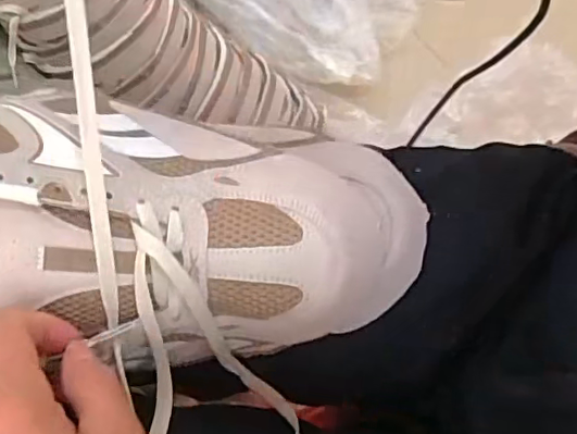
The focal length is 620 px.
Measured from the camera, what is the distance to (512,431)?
0.338 metres

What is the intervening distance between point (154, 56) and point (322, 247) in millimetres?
417

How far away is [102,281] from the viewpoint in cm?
27.3

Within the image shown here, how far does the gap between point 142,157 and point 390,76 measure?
67.8 centimetres

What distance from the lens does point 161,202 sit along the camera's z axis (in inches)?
11.33

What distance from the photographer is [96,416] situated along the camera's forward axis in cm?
22.8

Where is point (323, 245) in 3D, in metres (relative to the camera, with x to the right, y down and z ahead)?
(0.014, 0.013, 0.286)

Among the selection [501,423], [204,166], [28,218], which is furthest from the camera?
[501,423]

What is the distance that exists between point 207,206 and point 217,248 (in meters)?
0.023

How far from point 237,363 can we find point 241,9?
0.576m

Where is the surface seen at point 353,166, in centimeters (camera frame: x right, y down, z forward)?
(3.0, -2.4, 33.3)

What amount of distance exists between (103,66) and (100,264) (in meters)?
0.381

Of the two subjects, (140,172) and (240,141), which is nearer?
(140,172)

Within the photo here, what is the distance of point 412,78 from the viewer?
91.9 centimetres

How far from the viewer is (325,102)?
0.852m

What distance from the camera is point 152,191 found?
0.947ft

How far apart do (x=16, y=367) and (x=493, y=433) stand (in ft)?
0.803

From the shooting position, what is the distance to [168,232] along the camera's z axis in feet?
0.938

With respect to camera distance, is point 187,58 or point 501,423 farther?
point 187,58

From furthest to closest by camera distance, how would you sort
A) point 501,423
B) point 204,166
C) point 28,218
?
point 501,423, point 204,166, point 28,218

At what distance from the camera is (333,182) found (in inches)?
12.17

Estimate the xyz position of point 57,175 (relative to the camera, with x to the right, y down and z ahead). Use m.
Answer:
(-0.107, -0.019, 0.275)

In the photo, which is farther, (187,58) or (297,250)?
(187,58)
